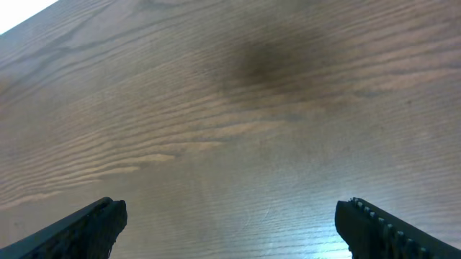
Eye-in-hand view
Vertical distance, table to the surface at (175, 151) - 0.0 cm.
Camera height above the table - 28.8 cm.
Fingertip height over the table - 19.5 cm.
